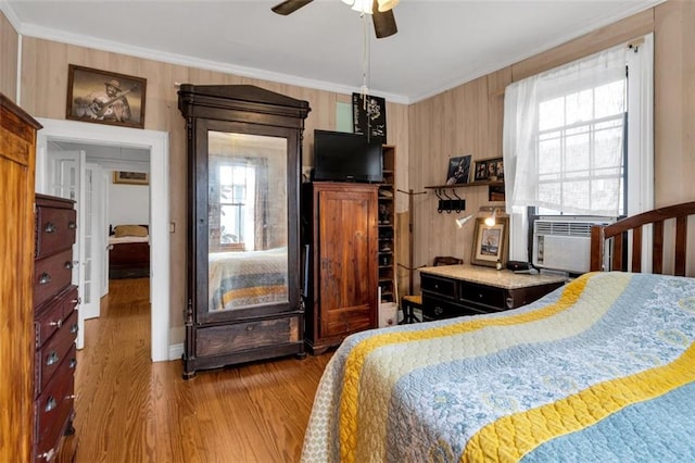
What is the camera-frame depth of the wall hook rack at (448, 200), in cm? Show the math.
Opposite edges: (437, 200), (465, 200)
True size across the line of sight ≈ 29.9 cm
Apparent size = 465 - 437 = 28 px
Focal length ≈ 370 px
Depth = focal length · true size / apparent size = 370 · 29.9 / 28 = 395.1 cm
